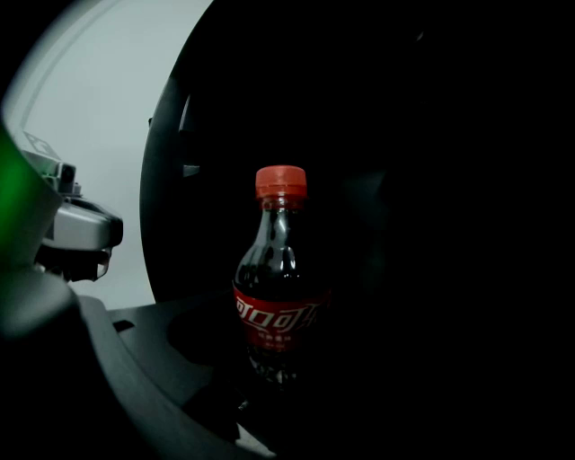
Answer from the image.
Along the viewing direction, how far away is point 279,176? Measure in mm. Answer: 70mm, roughly.
